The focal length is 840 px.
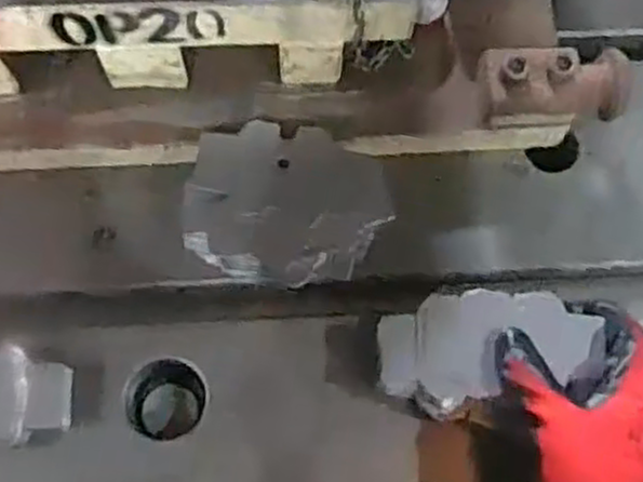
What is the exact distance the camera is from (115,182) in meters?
0.565

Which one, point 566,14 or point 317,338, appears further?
point 566,14

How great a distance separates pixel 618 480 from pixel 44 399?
0.343 metres

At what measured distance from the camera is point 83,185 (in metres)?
0.566

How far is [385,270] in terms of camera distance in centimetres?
54.8

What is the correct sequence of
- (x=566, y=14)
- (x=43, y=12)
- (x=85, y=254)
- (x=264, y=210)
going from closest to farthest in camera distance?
1. (x=43, y=12)
2. (x=264, y=210)
3. (x=85, y=254)
4. (x=566, y=14)

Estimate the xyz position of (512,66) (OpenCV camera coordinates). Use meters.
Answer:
(0.120, -0.109, 0.524)

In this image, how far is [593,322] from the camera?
50.9 cm

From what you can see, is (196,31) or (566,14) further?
(566,14)

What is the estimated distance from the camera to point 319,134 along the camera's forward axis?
0.534m

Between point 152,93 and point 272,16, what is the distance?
0.384ft

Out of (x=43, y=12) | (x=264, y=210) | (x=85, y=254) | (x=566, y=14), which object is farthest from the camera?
(x=566, y=14)

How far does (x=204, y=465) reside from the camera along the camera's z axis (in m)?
0.545

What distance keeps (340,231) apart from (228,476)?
17.6 centimetres

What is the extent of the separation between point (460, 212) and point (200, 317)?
0.189 m

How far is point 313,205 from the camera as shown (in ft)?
1.705

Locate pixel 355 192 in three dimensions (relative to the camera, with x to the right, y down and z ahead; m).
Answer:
(0.021, -0.030, 0.522)

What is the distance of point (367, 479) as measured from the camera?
0.533 metres

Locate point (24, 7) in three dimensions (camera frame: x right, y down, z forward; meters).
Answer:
(-0.166, -0.131, 0.471)

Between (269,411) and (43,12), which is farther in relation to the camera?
(269,411)

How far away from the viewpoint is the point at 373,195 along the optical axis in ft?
1.710

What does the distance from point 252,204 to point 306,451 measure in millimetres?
163

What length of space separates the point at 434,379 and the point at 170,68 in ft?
0.830
